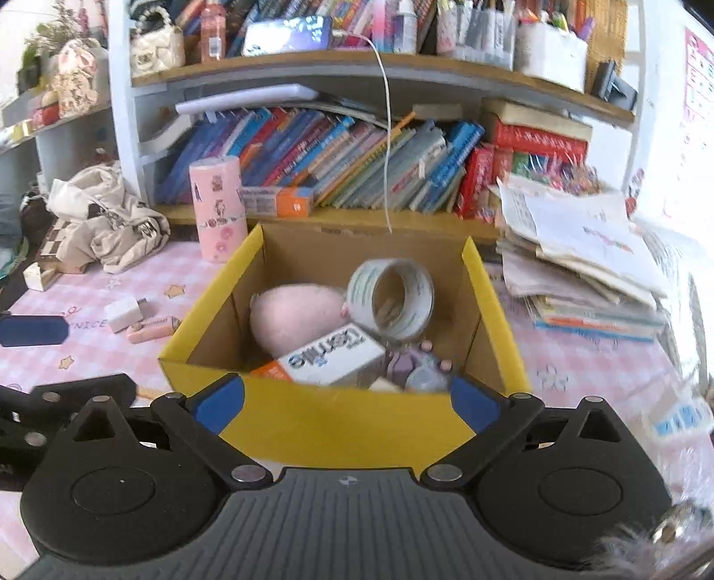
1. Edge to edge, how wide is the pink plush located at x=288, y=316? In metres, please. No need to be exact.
about 0.06 m
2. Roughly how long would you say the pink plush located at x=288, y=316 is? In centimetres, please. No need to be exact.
about 10 cm
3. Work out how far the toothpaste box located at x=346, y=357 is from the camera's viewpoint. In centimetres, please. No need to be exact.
about 31 cm
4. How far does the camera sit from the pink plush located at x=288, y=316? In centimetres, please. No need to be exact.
about 31 cm
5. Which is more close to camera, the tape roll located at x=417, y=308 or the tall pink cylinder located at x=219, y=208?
the tape roll
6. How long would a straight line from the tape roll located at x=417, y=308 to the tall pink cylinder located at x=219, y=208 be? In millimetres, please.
about 331 mm
